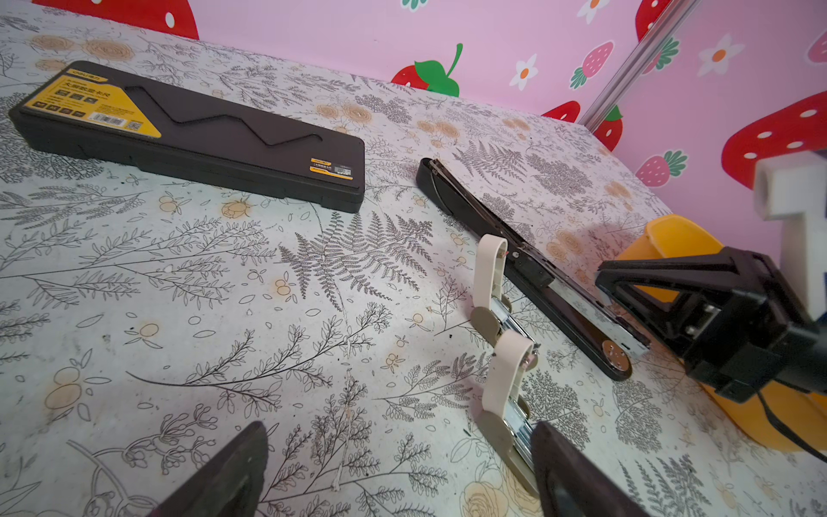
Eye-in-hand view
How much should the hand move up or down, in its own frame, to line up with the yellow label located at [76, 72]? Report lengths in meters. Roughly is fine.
up: 0.12 metres
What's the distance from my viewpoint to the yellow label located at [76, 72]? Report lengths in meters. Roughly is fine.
0.23 metres
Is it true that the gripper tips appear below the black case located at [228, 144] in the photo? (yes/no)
yes
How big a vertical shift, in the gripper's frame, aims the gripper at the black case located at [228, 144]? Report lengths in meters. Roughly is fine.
up: 0.07 metres
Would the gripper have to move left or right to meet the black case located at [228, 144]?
left
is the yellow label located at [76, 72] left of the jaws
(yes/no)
yes
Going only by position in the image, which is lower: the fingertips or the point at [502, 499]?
the point at [502, 499]
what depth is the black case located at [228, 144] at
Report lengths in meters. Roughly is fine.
0.25 metres
